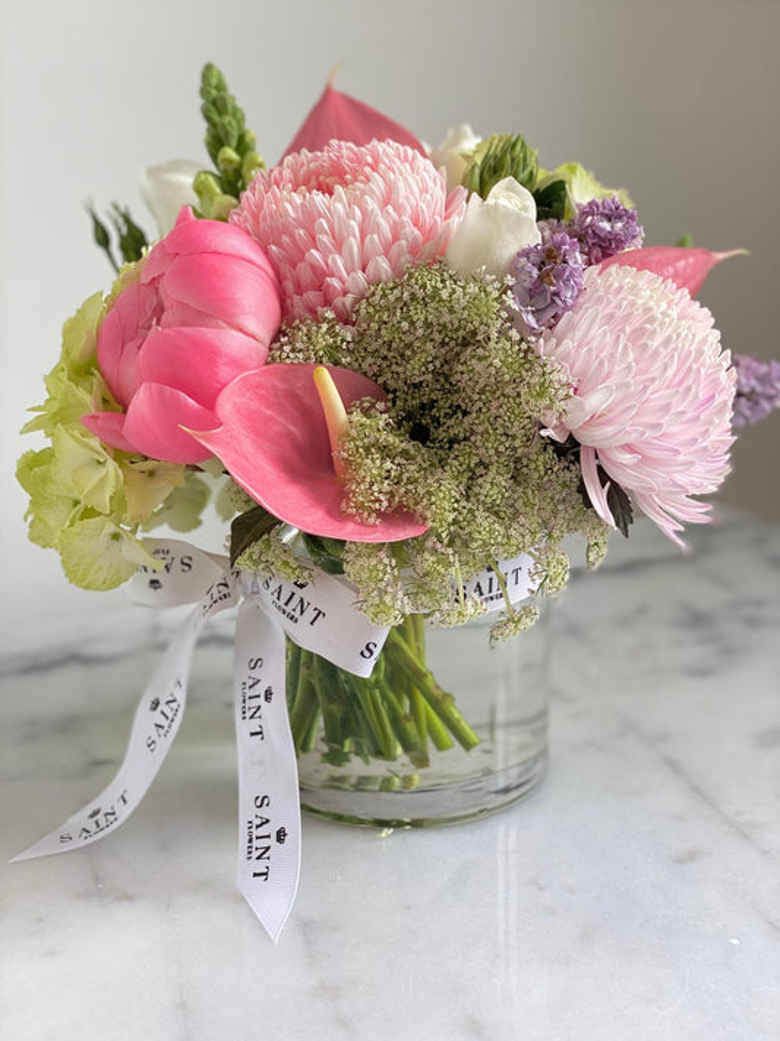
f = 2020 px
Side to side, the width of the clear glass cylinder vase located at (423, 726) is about 13.0 cm.
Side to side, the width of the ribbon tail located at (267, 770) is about 2.6 cm.
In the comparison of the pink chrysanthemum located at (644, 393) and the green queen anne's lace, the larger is the green queen anne's lace.
